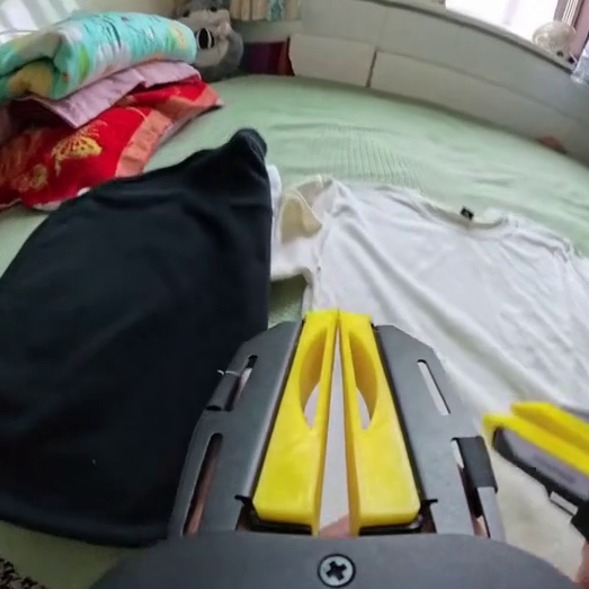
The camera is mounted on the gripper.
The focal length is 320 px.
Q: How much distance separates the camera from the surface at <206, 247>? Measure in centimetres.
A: 28.2 cm
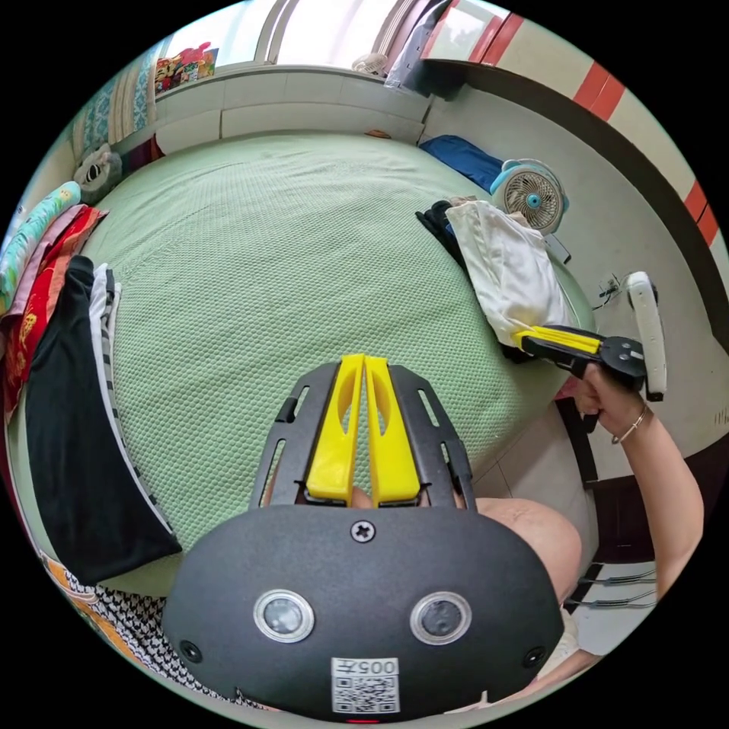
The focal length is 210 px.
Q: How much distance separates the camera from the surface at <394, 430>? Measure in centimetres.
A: 8.1 cm
